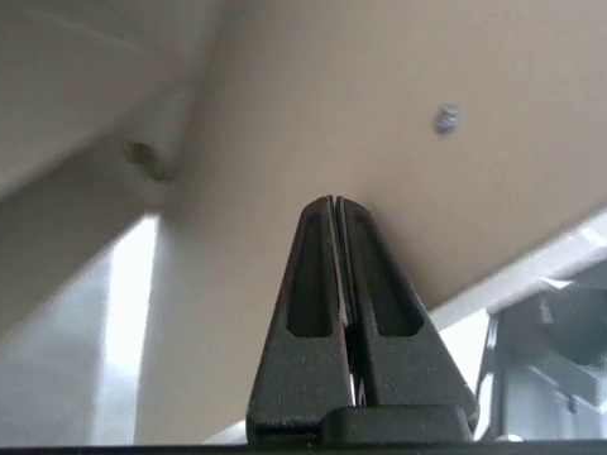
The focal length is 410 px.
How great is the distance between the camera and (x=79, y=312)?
2.128 feet

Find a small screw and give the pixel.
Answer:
(445,119)

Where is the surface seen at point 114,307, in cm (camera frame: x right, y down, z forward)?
(-31.5, 13.3, 67.9)

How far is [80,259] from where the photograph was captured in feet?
1.779

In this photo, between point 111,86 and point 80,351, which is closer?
point 111,86

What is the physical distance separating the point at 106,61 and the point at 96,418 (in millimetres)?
491

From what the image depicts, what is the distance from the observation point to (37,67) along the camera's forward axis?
13.77 inches

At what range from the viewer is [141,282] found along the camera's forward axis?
0.712 metres

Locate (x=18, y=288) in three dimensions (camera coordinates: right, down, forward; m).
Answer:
(-0.343, 0.074, 0.489)

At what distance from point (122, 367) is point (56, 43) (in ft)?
1.554

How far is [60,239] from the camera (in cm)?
54.2

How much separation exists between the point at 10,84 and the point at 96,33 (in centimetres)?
11.2

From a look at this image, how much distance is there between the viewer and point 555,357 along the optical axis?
42.5cm

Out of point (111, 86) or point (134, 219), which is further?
point (134, 219)

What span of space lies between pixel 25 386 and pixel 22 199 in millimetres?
260

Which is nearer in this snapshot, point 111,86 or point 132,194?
point 111,86

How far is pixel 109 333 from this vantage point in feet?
2.149

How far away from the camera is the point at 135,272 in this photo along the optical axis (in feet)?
2.359
